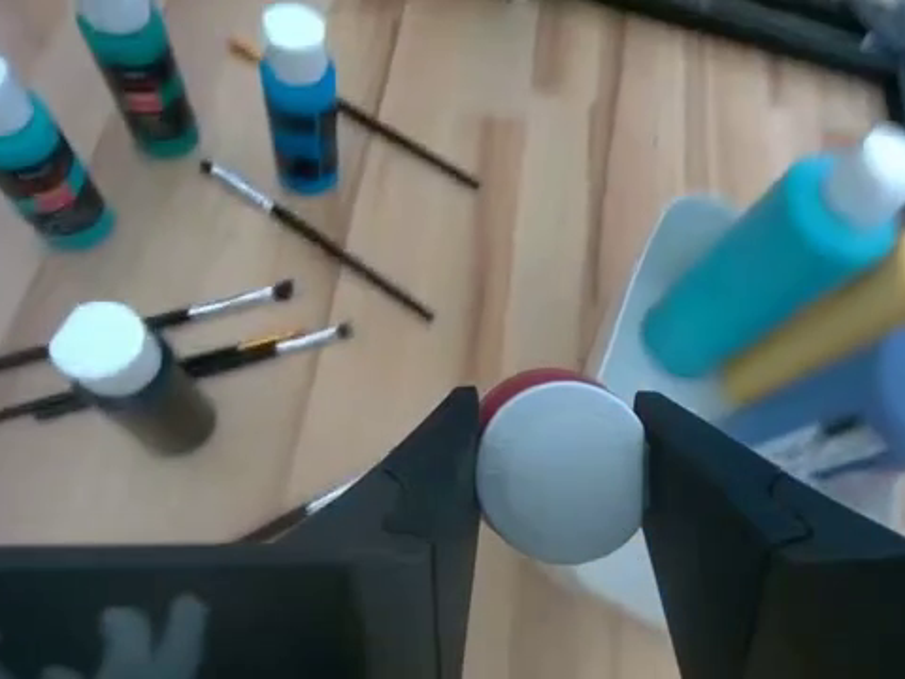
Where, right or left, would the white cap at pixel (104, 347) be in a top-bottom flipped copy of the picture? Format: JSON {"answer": "left"}
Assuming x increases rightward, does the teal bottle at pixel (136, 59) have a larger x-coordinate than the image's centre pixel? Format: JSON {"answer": "no"}
